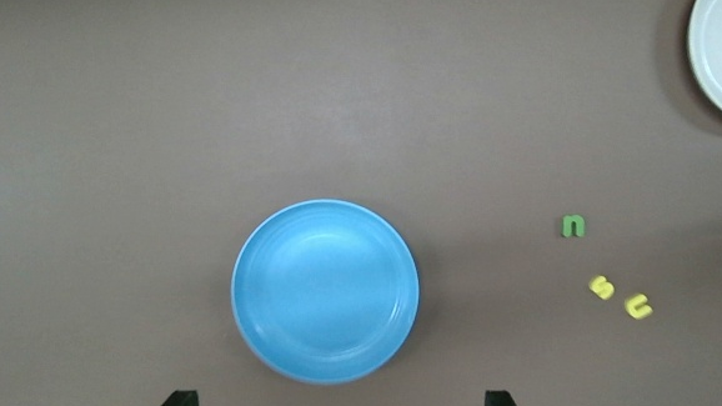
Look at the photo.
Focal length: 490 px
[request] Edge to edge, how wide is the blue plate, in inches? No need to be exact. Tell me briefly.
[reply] The blue plate: about 8 in.
